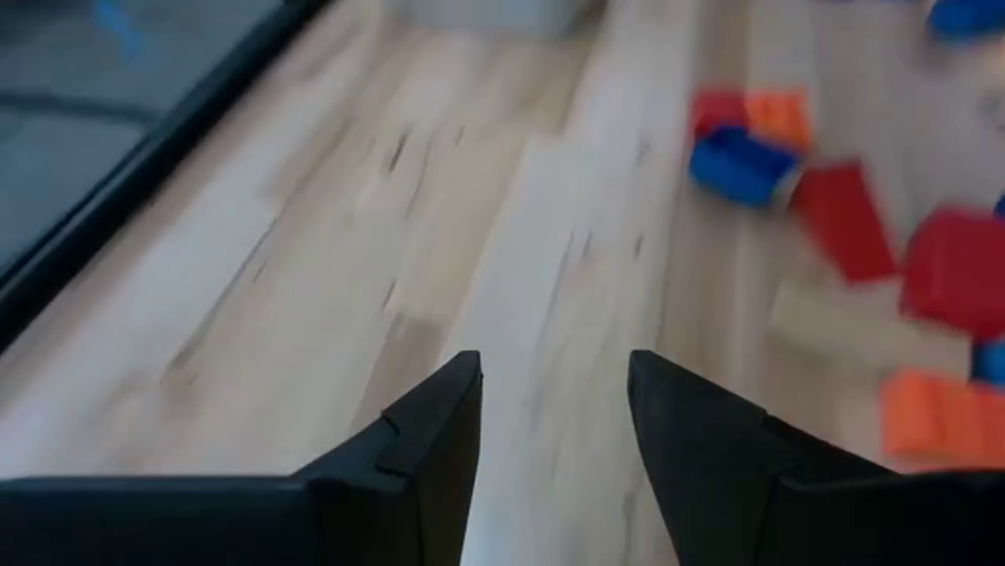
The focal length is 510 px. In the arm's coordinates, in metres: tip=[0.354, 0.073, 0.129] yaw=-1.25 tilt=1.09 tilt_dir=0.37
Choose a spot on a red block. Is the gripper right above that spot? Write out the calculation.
Red block: at (833, 205)
Spot straight below the gripper: (562, 540)
Gap right in the image ≈ 0.147 m
Gap up in the image ≈ 0.144 m
Image right, in the arm's axes = (cos(yaw), sin(yaw)) = (cos(-1.25), sin(-1.25)) = (0.315, -0.949)
Image up, in the arm's axes = (-sin(yaw), cos(yaw)) = (0.949, 0.315)
Move = gap right × image right + gap up × image up = 0.147 × (0.315, -0.949) + 0.144 × (0.949, 0.315) = (0.183, -0.094) m
Goal = tip + move = (0.354, 0.073) + (0.183, -0.094) = (0.537, -0.021) m
Length of the move = √(0.183² + (-0.094)²) = 0.206 m
Lined up (within 0.02 m)? 0.206 ≥ 0.02, so no
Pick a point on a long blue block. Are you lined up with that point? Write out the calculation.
Long blue block: at (738, 165)
Spot straight below the gripper: (562, 540)
Gap right in the image ≈ 0.106 m
Gap up in the image ≈ 0.169 m
Image right, in the arm's axes = (cos(yaw), sin(yaw)) = (cos(-1.25), sin(-1.25)) = (0.315, -0.949)
Image up, in the arm's axes = (-sin(yaw), cos(yaw)) = (0.949, 0.315)
Move = gap right × image right + gap up × image up = 0.106 × (0.315, -0.949) + 0.169 × (0.949, 0.315) = (0.194, -0.047) m
Goal = tip + move = (0.354, 0.073) + (0.194, -0.047) = (0.548, 0.026) m
Length of the move = √(0.194² + (-0.047)²) = 0.200 m
Lined up (within 0.02 m)? 0.200 ≥ 0.02, so no
